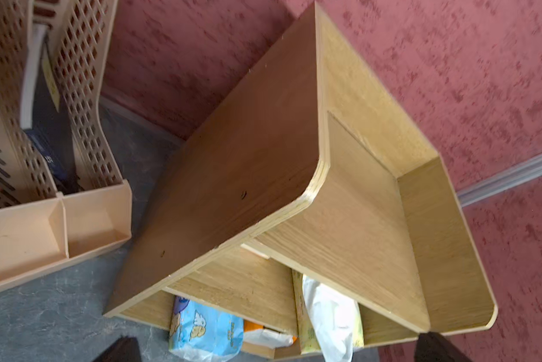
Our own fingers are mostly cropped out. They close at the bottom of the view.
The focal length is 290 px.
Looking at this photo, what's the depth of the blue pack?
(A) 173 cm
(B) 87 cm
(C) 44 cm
(C)
